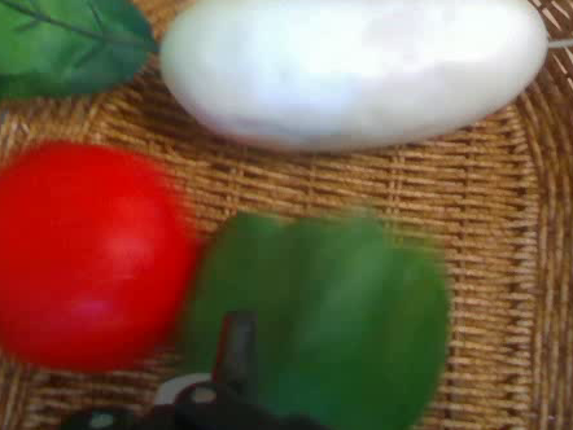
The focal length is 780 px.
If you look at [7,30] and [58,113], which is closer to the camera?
[7,30]

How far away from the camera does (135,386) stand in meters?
0.270

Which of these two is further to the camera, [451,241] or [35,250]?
[451,241]

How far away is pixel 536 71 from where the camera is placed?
263mm

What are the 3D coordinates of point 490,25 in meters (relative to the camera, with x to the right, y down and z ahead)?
(0.064, -0.059, 0.245)

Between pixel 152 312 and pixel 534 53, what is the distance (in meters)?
0.147

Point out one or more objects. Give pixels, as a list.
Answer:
- green pepper-shaped vegetable (337, 320)

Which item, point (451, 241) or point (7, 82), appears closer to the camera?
point (7, 82)

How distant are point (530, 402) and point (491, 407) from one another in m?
0.013

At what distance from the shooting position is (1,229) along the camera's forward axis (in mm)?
220

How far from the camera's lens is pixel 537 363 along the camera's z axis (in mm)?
267

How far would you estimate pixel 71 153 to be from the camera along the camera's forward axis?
0.771ft

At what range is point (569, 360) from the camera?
0.858 ft

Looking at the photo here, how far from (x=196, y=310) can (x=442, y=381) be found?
9.4cm

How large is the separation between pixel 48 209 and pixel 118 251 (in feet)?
0.075

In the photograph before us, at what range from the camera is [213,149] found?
0.295 meters

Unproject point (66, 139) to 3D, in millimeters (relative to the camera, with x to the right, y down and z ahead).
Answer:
(-81, -28, 289)

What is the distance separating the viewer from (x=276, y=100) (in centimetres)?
24.0
